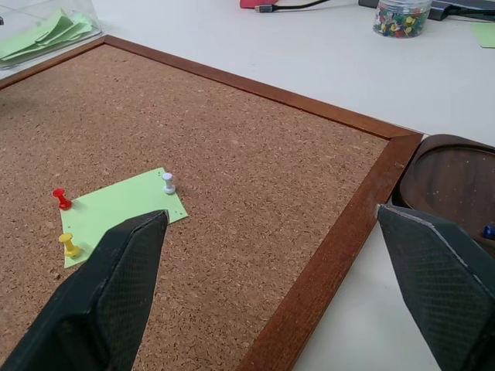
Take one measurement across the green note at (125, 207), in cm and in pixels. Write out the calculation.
Real span ≈ 7.2 cm
Edges: (63, 233), (175, 188)
Span in pixels = sqrt((175 - 63)^2 + (233 - 188)^2) = 121 px
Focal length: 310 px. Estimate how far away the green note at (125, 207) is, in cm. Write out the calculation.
Distance from the camera = focal length * real span / span in pixels = 310 * 7.2 / 121 = 18.4 cm
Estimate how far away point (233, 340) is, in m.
0.14
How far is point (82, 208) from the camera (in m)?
0.20
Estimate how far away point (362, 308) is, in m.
0.14
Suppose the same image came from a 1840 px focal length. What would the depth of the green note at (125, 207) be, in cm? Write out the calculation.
Distance from the camera = focal length * real span / span in pixels = 1840 * 7.2 / 121 = 109.5 cm
